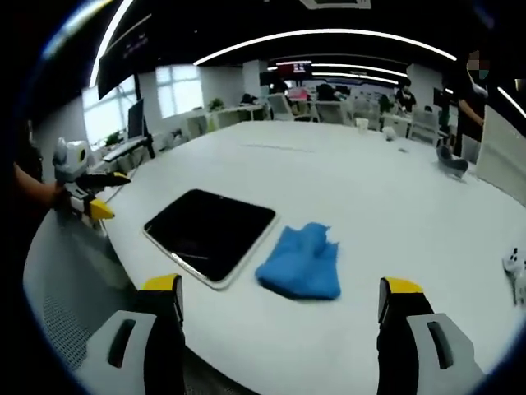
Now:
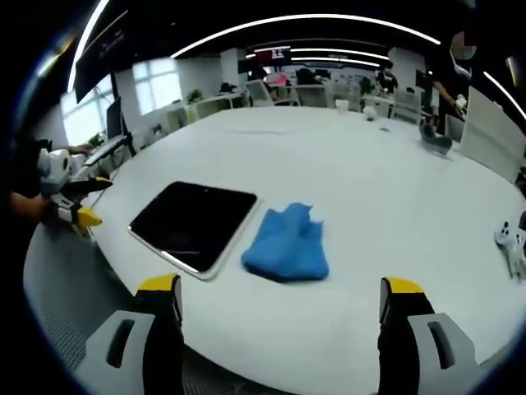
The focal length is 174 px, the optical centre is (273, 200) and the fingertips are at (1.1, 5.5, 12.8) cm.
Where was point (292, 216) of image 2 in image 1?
[309, 235]
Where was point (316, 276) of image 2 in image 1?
[327, 295]
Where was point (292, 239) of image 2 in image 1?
[307, 258]
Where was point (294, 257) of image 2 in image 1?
[308, 276]
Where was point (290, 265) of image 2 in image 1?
[303, 283]
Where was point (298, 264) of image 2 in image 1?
[312, 283]
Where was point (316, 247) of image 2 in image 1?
[330, 268]
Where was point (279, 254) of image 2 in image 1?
[294, 272]
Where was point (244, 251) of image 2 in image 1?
[259, 265]
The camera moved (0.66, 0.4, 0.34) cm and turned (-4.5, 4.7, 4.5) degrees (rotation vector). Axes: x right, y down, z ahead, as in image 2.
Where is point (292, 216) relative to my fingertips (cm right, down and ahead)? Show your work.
Match in image 1: (309, 235)
Lens distortion: small
Without the rotation = (309, 235) rotated by (4.5, -4.7, -4.5) degrees = (296, 218)
Parallax in x = 296 − 292 = 4 px, too small to triangulate
Depth ≈ 22.2 cm
Right of the camera = (x − centre x) × depth ÷ focal length = (292 − 273) × 22.2 ÷ 174 = 2.4 cm
Down from the camera = (y − centre y) × depth ÷ focal length = (216 − 200) × 22.2 ÷ 174 = 2.0 cm
Offset = (right, down, depth) − fingertips = (2.4, 2.0, 22.2) − (1.1, 5.5, 12.8) = (1.3, -3.5, 9.4) cm
Would closing now pinch that exact spot? no
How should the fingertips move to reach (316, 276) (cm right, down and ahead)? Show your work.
Match in image 1: (327, 295)
Lens distortion: too large to triangulate
Depth ≈ 16.8 cm
Right of the camera ≈ 4.5 cm
Down from the camera ≈ 8.0 cm
Offset = (right, down, depth) − fingertips = (4.5, 8.0, 16.8) − (1.1, 5.5, 12.8) = (3.4, 2.5, 4.0) cm
Would closing now pinch that exact spot? no
